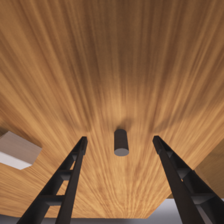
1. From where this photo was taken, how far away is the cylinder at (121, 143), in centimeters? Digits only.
11.3
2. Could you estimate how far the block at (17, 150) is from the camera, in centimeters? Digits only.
13.3
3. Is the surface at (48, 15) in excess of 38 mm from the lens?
yes
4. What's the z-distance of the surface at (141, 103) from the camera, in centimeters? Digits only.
10.5
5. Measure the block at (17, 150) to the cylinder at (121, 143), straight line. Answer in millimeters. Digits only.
136
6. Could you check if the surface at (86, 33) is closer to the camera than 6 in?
yes
